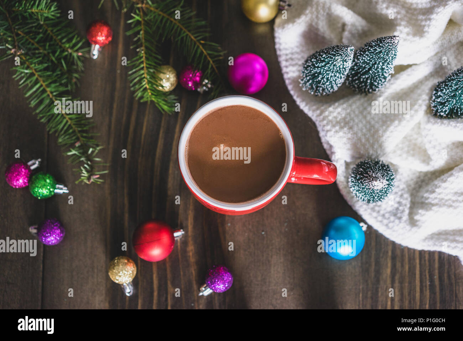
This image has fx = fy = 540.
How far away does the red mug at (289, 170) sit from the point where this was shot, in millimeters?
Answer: 421 millimeters
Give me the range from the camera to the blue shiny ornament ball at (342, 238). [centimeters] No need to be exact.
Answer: 46 centimeters
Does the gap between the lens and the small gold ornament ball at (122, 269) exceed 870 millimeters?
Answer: No
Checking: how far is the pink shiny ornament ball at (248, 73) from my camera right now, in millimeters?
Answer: 462 millimeters
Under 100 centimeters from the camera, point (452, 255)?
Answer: Yes
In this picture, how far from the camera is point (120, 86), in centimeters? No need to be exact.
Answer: 49 centimeters
